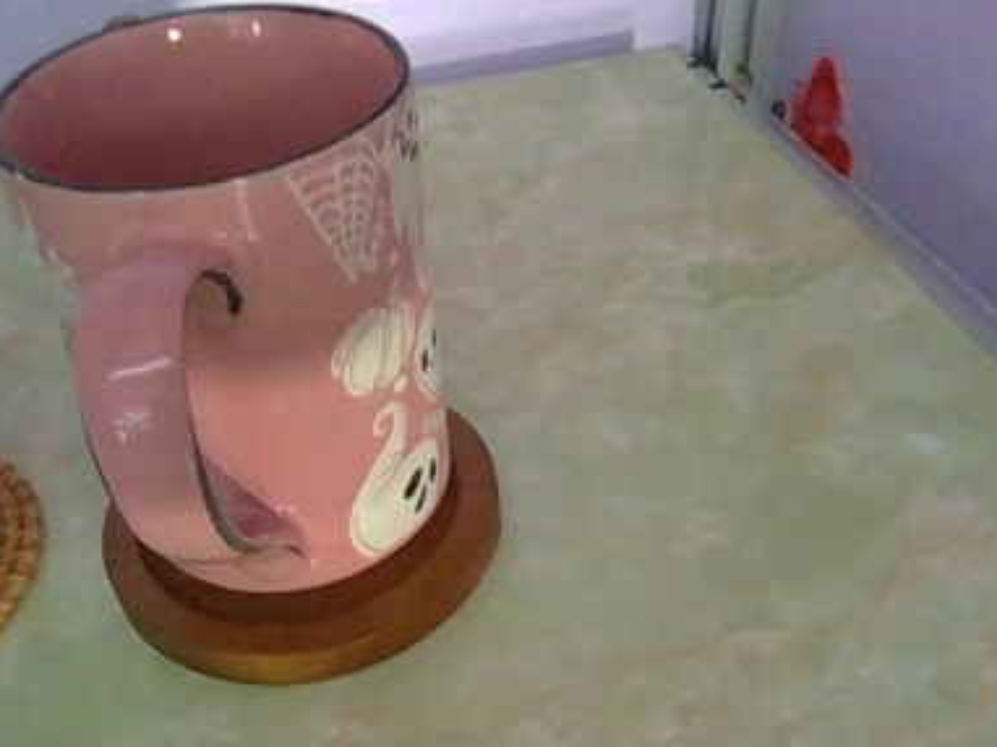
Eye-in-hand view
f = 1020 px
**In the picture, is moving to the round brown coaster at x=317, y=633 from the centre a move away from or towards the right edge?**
away from

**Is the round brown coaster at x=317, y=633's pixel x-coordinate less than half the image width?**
yes

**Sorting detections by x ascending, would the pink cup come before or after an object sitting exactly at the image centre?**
before

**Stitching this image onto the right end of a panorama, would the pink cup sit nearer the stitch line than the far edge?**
yes

